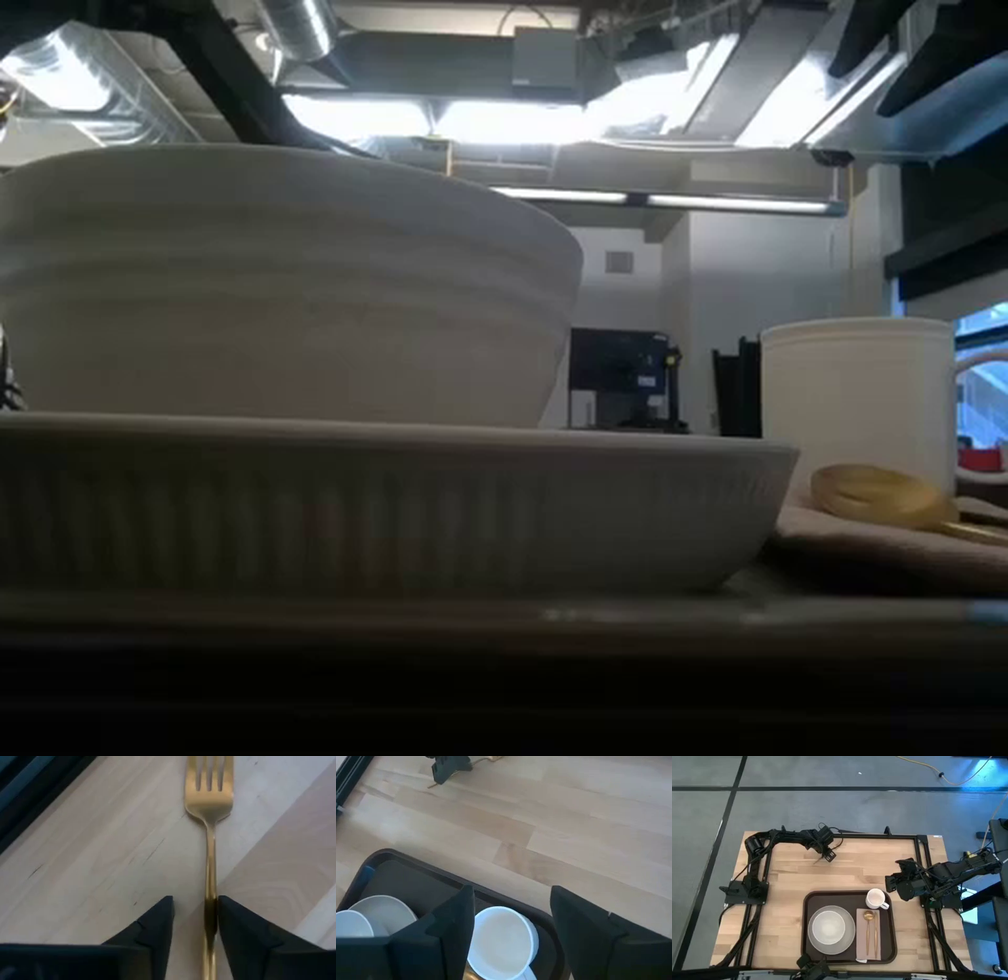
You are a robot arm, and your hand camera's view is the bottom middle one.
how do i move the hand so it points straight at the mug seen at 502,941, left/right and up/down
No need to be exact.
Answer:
Needs 0.00 meters to the left and 0.13 meters down to point at the mug seen at 502,941.
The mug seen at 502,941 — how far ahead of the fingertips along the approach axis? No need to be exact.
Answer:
Close to 0.12 meters.
